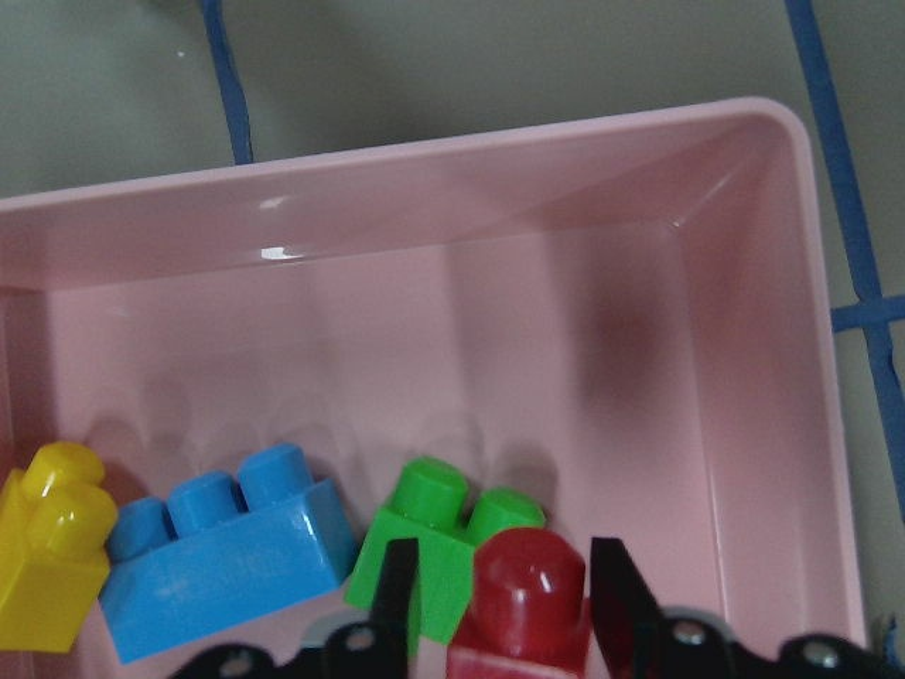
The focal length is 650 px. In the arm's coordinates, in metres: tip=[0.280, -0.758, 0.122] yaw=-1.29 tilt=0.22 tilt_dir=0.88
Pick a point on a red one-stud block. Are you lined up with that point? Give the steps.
Red one-stud block: at (526, 600)
Spot straight below the gripper: (505, 580)
Error right in the image: about 0.005 m
Error up in the image: about 0.000 m
Image right, in the arm's axes = (cos(yaw), sin(yaw)) = (cos(-1.29), sin(-1.29)) = (0.277, -0.961)
Image up, in the arm's axes = (-sin(yaw), cos(yaw)) = (0.961, 0.277)
Move = error right * image right + error up * image up = 0.005 * (0.277, -0.961) + 0.000 * (0.961, 0.277) = (0.001, -0.005) m
Target = tip + move = (0.280, -0.758) + (0.001, -0.005) = (0.281, -0.763) m
Distance to move = sqrt(0.001^2 + (-0.005)^2) = 0.005 m
Lined up (within 0.02 m)? 0.005 < 0.02, so yes
